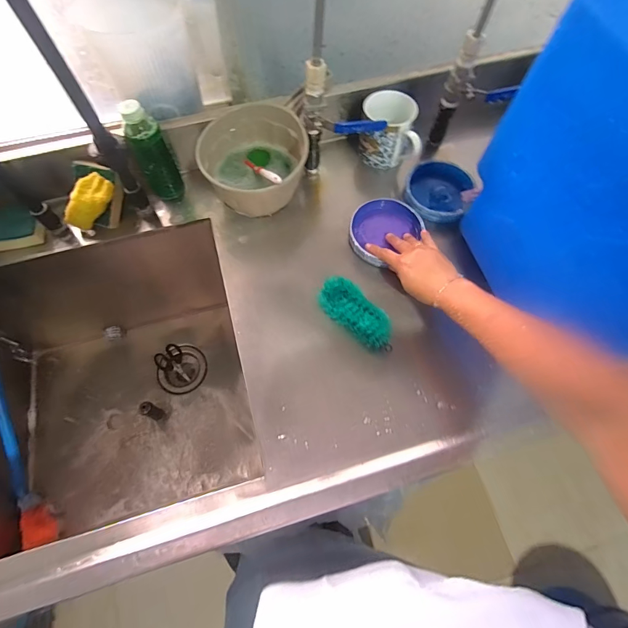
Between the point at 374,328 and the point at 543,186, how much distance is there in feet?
0.88

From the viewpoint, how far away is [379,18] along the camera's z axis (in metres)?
0.65

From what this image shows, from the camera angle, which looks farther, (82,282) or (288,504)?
(82,282)

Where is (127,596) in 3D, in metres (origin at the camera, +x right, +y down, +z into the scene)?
(-0.576, 0.860, 1.195)

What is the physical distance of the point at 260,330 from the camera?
0.57 meters

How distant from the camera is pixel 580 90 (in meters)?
0.35

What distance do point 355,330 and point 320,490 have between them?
216mm

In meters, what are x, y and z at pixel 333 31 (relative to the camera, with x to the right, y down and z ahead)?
(0.034, -0.507, 0.640)

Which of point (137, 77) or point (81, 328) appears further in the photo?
point (81, 328)

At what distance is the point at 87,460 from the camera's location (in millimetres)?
842

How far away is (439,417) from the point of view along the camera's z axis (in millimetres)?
542

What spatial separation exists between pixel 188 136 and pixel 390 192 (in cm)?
40.7

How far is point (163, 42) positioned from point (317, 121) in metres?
0.25

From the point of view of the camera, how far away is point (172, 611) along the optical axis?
122.3cm

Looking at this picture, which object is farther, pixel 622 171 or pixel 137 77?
pixel 137 77

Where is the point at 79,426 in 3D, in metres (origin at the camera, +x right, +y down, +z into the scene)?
(-0.535, 0.252, 0.852)

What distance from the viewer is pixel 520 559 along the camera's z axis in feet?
4.17

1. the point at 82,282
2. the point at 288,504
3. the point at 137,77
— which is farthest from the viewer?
the point at 82,282

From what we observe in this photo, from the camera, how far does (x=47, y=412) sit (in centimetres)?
86.0

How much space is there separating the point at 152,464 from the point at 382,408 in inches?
22.69

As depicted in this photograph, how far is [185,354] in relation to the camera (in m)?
0.94

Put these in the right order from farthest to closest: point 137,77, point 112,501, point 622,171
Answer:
point 112,501 > point 137,77 > point 622,171

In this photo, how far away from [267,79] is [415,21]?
29.3 cm
